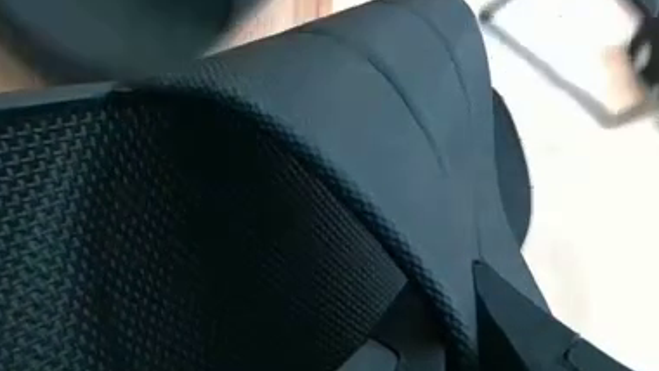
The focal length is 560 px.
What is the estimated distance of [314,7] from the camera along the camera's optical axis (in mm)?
288

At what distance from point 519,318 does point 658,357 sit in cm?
46.7

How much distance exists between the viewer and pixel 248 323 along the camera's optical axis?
124mm

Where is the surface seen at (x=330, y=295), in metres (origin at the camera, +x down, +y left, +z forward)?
(0.025, -0.001, 0.126)

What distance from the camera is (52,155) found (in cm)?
10.8

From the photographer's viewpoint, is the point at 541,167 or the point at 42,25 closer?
the point at 42,25

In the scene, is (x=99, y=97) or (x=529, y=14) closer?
(x=99, y=97)

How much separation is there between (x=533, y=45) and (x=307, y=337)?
417 millimetres

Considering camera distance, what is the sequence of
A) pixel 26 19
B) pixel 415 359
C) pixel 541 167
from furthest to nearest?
pixel 541 167, pixel 26 19, pixel 415 359

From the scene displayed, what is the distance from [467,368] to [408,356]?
0.01 metres

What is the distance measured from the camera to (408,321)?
0.08 metres

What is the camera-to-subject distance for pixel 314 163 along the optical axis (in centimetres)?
7.8

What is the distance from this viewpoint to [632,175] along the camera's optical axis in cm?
53.9

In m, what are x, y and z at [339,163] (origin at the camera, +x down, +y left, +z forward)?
(-0.003, -0.002, 0.079)

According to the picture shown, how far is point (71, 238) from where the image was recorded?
111 mm

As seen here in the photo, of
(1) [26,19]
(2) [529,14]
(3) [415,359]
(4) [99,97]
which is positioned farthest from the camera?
(2) [529,14]

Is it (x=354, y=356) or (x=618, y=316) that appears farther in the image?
(x=618, y=316)

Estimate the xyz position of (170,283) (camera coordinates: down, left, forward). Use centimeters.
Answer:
(2.0, 3.2, 11.9)

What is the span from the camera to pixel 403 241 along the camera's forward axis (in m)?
0.08

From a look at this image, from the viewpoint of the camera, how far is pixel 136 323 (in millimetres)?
117

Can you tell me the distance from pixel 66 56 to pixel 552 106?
38.8cm

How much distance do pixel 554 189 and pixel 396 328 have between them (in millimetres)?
372

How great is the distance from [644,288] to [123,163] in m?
0.49
